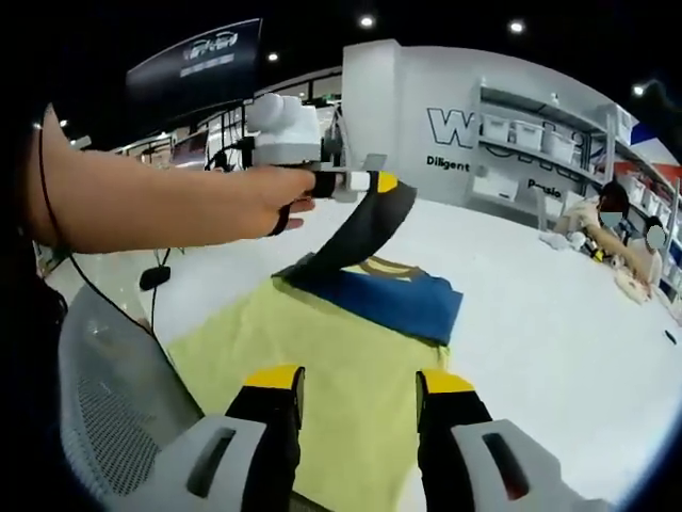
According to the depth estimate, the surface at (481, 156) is 206.6 centimeters from the camera.
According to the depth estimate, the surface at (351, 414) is 20.4 centimeters from the camera.
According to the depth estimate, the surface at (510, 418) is 17.1 centimeters from the camera.
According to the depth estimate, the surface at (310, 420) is 19.4 centimeters from the camera.
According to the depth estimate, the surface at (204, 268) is 46.7 centimeters from the camera.
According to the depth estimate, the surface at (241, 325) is 30.9 centimeters from the camera.
